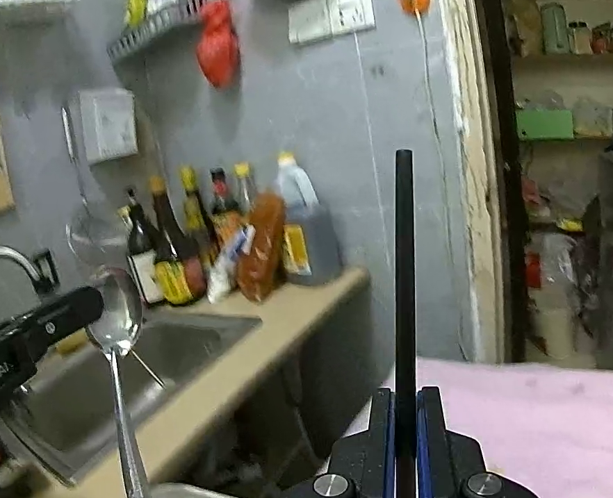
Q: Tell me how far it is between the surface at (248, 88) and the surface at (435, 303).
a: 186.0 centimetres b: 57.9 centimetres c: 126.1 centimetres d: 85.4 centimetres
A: b: 57.9 centimetres
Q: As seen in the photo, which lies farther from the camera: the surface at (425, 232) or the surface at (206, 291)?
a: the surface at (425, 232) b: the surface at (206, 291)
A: b: the surface at (206, 291)
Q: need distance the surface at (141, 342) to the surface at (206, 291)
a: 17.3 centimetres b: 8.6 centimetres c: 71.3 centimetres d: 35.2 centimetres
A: a: 17.3 centimetres
